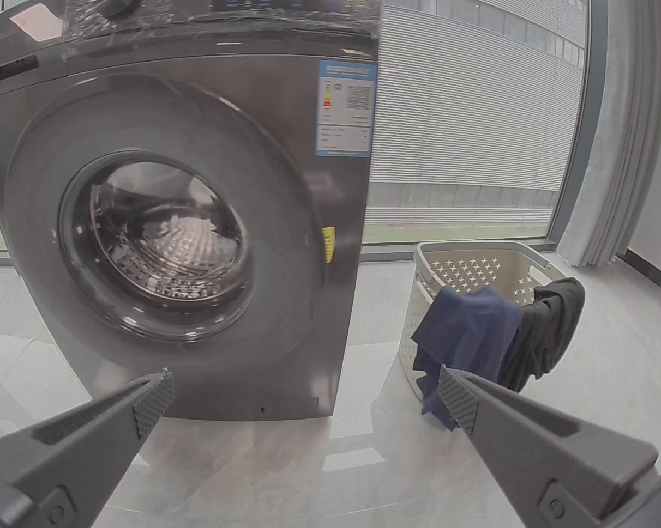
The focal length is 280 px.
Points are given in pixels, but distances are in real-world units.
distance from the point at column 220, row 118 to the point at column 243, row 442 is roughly 644 mm
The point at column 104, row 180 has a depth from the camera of 298 mm.
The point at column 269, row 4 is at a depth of 214 mm.
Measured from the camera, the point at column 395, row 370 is 791 mm away.
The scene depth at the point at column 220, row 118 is 271 mm.
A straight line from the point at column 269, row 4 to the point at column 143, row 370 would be 621 mm long.
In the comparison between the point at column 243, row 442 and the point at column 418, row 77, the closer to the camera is the point at column 243, row 442.
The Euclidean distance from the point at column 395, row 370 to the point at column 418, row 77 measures 1082 mm.
